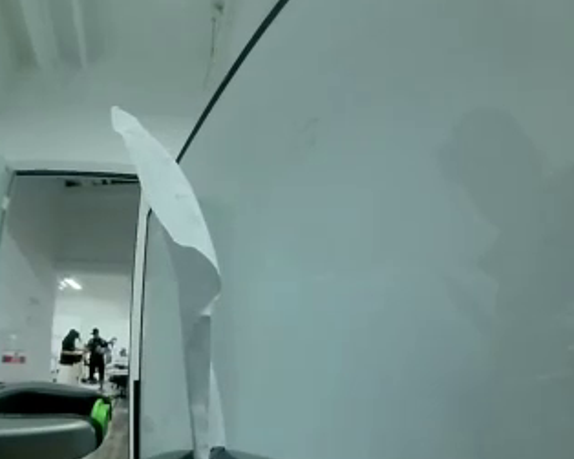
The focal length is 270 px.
Is the spot at pixel (223, 357) nearer the camera than the spot at pixel (97, 152) is?

yes

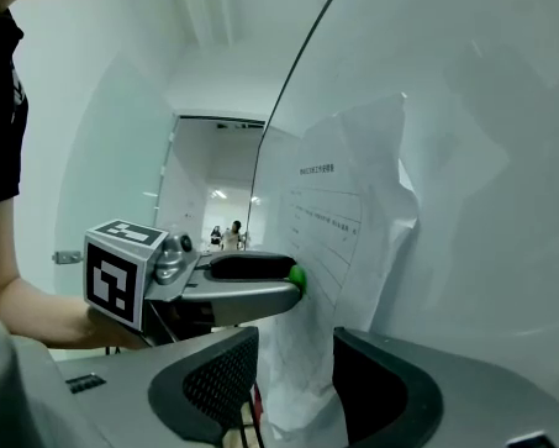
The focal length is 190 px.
Is the spot at pixel (428, 315) nearer the camera than the spot at pixel (380, 315) is?

yes

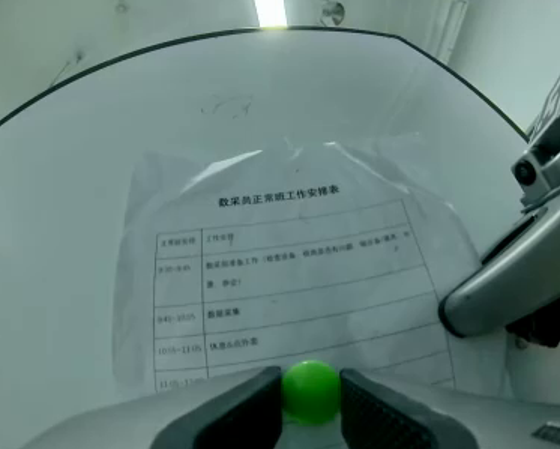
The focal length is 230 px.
Is the spot at pixel (379, 216) nearer the camera than the spot at pixel (299, 400) is?

no

